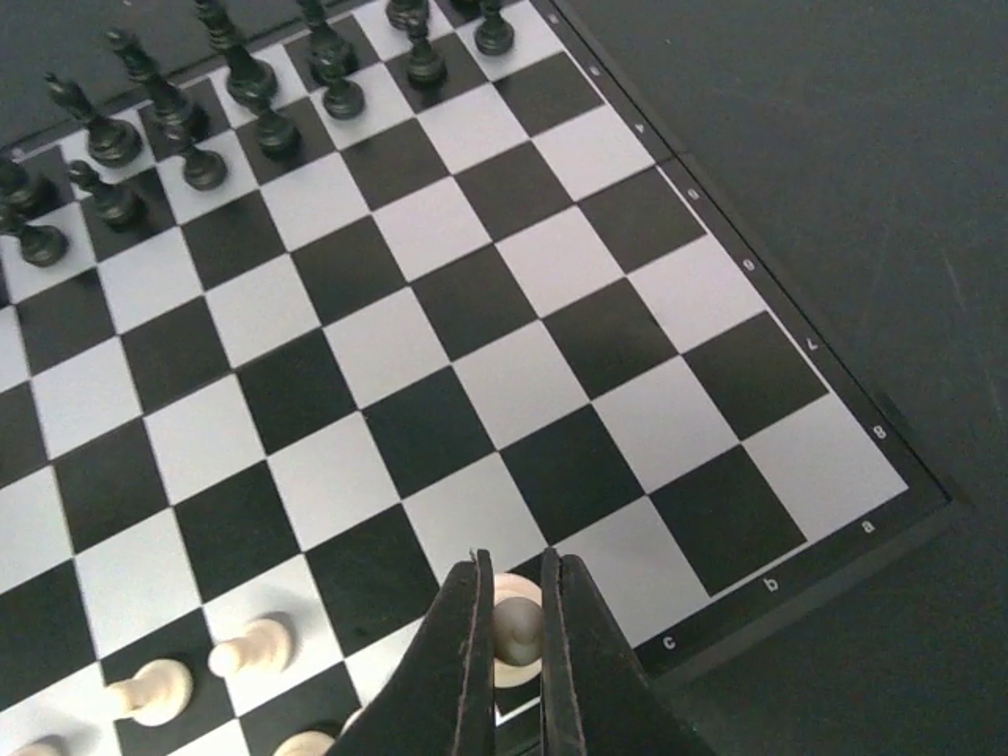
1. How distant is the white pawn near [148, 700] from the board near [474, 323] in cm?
13.5 cm
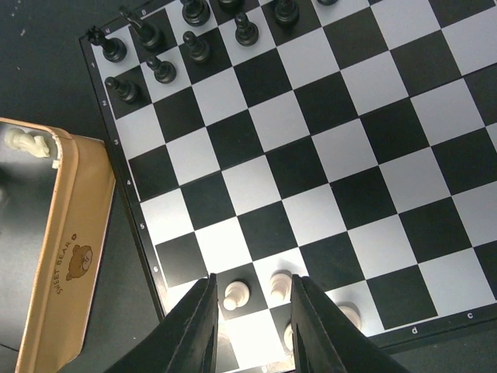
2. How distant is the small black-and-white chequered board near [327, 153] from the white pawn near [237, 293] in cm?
10.5 cm
